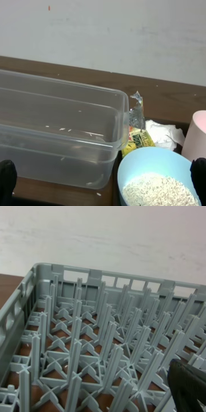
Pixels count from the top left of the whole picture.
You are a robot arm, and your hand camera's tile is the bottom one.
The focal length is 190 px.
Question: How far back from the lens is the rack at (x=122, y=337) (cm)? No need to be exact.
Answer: 39 cm

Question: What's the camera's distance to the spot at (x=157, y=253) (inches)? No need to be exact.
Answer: 24 in

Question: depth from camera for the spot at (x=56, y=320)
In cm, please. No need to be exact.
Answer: 39 cm

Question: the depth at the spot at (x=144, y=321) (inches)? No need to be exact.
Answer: 17 in

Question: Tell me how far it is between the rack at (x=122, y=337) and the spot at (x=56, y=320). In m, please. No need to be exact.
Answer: 0.14 m

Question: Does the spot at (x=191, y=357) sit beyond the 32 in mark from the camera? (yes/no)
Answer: no

